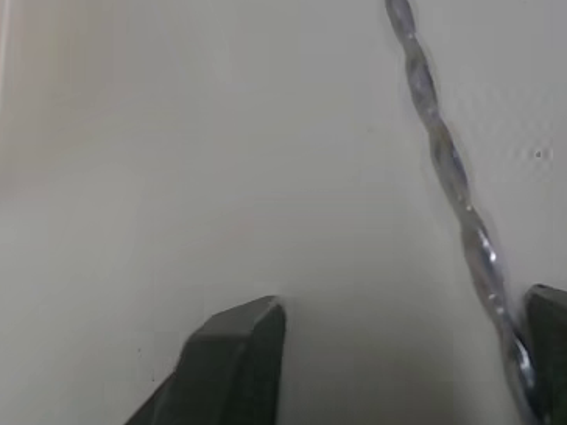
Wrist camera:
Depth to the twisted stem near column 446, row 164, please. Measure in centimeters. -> 11.4 centimeters
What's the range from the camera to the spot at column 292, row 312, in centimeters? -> 10.3 centimeters
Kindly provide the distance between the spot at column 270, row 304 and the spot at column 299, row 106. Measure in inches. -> 1.9 inches
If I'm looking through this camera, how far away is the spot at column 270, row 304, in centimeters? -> 9.4 centimeters
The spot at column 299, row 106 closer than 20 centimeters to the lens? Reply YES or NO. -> YES
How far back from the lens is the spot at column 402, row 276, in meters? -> 0.103 meters
